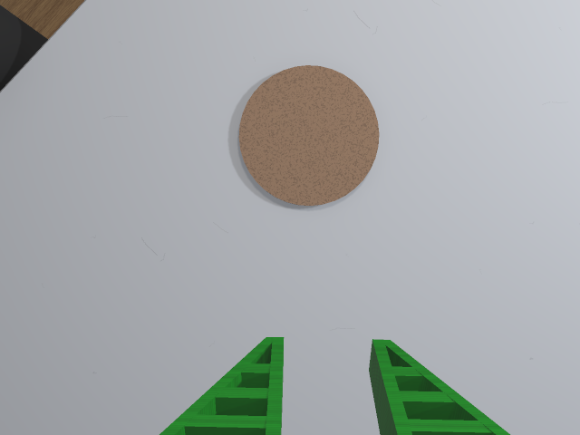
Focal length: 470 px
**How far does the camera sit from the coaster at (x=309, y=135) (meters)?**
Roughly 0.320 meters.

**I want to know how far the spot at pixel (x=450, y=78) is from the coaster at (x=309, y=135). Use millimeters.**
Close to 106 millimeters.

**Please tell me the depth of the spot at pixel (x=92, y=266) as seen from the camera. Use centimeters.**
It's 32.4 centimeters away.

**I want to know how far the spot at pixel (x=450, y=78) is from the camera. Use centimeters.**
Maybe 32.3 centimeters.

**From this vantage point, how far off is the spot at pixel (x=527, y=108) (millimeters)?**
324 millimeters.

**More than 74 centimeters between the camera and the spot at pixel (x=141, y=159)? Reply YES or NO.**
NO.

